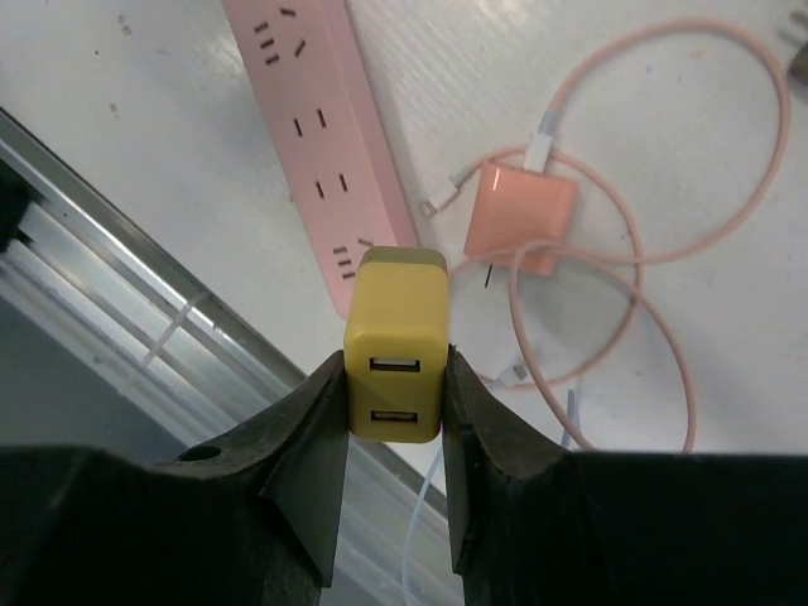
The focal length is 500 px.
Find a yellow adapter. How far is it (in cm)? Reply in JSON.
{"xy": [397, 331], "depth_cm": 12.2}
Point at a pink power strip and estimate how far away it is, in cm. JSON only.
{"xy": [298, 49], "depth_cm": 20.4}
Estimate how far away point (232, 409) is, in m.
0.311
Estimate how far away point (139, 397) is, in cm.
31.9
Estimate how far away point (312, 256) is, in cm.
26.7
